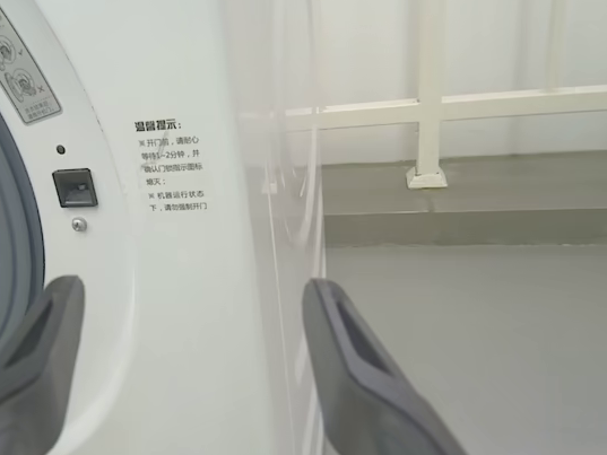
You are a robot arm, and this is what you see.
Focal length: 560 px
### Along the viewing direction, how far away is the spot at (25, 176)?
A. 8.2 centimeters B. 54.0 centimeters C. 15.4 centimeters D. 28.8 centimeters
D. 28.8 centimeters

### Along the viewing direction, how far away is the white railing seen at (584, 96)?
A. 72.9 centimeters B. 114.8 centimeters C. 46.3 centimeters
B. 114.8 centimeters

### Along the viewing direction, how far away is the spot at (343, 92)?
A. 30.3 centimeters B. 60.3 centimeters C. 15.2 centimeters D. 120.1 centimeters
D. 120.1 centimeters

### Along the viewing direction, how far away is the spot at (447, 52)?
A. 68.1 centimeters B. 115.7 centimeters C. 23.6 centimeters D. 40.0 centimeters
B. 115.7 centimeters

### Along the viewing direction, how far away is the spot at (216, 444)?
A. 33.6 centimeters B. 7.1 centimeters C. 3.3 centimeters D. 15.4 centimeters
A. 33.6 centimeters

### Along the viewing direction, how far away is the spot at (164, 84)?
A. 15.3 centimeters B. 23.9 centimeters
B. 23.9 centimeters

